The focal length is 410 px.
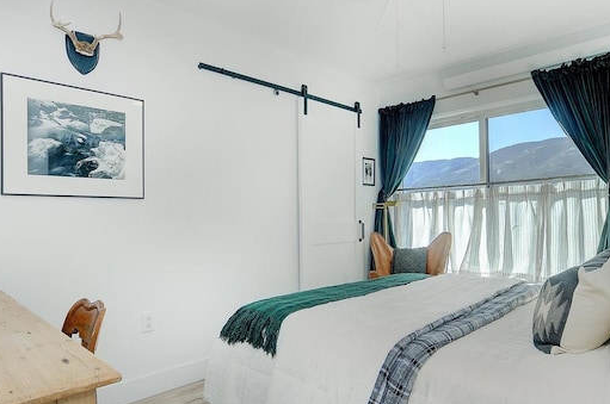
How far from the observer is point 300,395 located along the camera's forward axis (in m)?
1.58

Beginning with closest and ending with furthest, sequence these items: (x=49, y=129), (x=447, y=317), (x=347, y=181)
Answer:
(x=447, y=317) < (x=49, y=129) < (x=347, y=181)

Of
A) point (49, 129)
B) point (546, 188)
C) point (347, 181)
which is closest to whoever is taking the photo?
point (49, 129)

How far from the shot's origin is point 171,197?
9.32 feet

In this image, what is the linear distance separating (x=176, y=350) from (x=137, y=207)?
1.05 m

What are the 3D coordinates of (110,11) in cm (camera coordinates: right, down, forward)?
(-125, -122, 259)

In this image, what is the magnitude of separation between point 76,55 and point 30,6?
0.32m

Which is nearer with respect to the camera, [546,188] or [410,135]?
[546,188]

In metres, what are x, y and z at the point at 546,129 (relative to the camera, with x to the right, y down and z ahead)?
(2.12, -0.64, 3.76)

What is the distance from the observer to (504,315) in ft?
6.33

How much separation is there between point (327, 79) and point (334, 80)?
11 cm

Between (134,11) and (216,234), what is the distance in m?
1.64

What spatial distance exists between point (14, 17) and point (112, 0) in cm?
62

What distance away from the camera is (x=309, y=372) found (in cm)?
160

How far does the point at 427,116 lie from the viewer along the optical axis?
4348mm

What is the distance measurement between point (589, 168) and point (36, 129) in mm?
4032

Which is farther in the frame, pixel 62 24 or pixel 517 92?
pixel 517 92

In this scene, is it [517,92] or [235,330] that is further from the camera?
[517,92]

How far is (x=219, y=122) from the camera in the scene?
3.17 meters

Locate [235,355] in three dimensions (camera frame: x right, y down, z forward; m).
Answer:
(-0.34, 0.75, 1.91)

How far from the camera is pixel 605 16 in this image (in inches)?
129

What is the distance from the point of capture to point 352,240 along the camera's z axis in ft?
14.4

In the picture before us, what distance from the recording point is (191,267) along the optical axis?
2.94 meters
